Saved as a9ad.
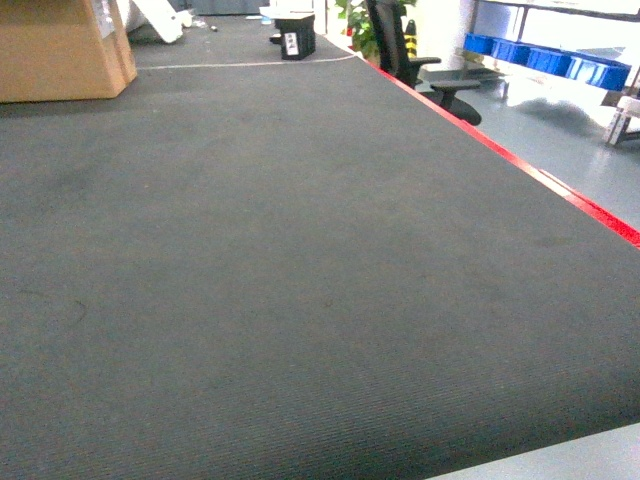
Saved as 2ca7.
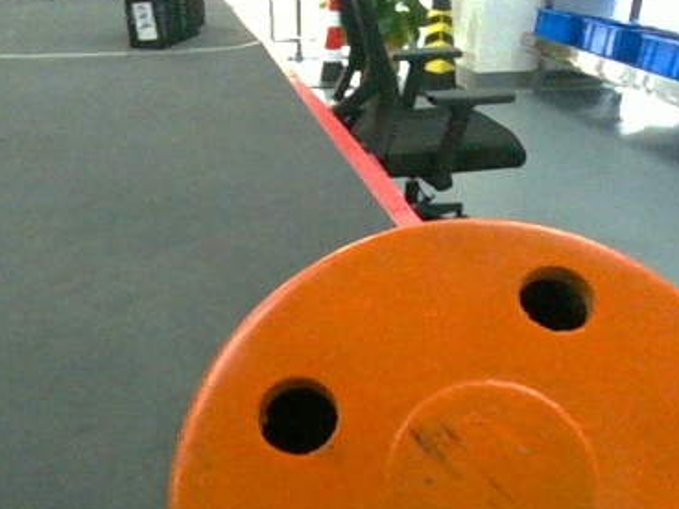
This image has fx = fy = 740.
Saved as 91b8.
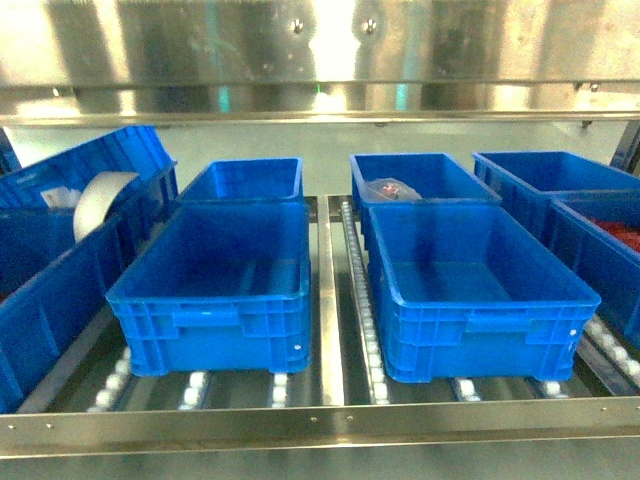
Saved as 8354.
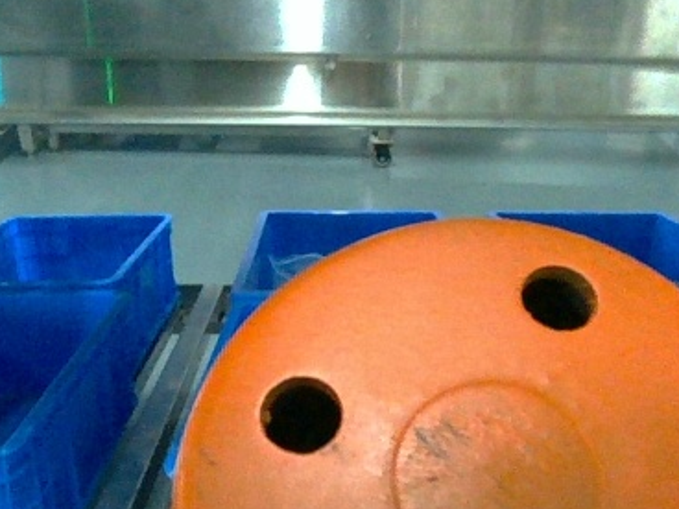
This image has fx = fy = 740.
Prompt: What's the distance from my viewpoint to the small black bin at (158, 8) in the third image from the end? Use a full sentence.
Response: Measured from the camera, the small black bin at (158, 8) in the third image from the end is 150.6 cm away.

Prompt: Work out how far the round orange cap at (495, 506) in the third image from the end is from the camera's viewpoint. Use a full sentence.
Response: The round orange cap at (495, 506) in the third image from the end has a depth from the camera of 7.1 cm.

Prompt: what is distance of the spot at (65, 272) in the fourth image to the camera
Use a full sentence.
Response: The range from the camera to the spot at (65, 272) in the fourth image is 142.6 cm.

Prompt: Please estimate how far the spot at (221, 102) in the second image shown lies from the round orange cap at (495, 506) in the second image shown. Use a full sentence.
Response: A string stretched from the spot at (221, 102) in the second image shown to the round orange cap at (495, 506) in the second image shown would measure 112.6 cm.

